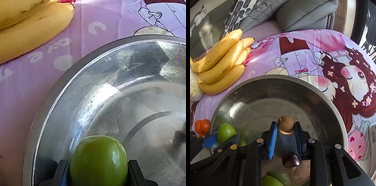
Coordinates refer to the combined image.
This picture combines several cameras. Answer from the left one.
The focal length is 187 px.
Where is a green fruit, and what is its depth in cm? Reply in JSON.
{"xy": [99, 176], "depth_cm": 9.8}
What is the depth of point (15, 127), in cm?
14.2
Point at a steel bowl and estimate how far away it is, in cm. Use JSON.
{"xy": [85, 103], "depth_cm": 14.0}
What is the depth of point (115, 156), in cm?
10.3
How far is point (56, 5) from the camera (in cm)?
16.9
